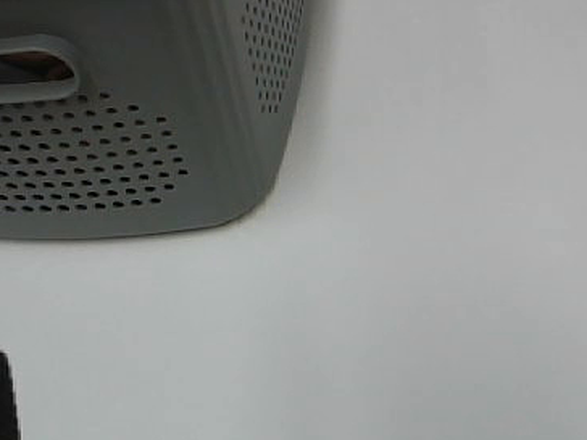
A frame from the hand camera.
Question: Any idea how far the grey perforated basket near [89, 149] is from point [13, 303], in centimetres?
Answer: ~11.3 cm

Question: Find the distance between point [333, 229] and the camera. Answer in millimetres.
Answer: ~454 mm

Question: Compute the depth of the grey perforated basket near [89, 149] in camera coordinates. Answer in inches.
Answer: ~15.8 in

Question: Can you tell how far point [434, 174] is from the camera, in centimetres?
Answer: ~46.7 cm

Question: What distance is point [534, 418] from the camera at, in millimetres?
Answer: ~368 mm

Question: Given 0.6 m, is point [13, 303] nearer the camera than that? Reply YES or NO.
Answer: YES

